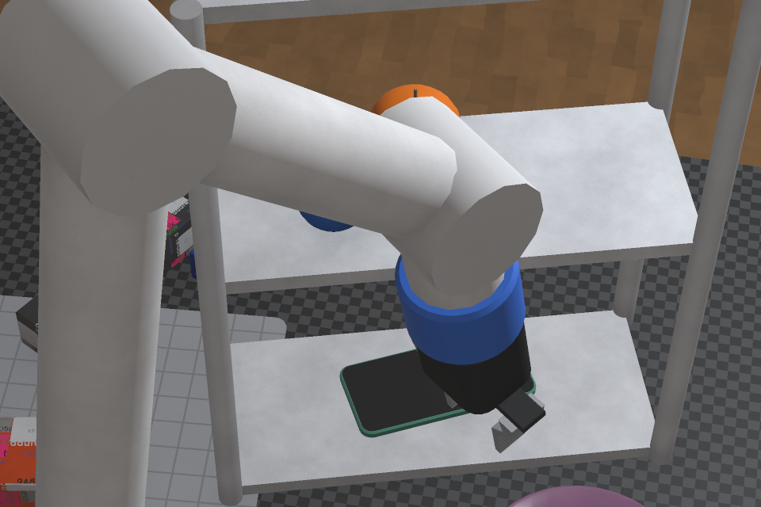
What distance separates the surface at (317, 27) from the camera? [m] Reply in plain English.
About 2.92 m from the camera.

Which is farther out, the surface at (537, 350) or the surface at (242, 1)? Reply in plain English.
My answer is the surface at (537, 350).

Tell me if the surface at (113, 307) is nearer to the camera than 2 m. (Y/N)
Y

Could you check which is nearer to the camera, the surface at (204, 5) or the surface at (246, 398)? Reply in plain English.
Pretty sure it's the surface at (204, 5).

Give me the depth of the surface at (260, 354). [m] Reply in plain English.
Estimated at 1.58 m.

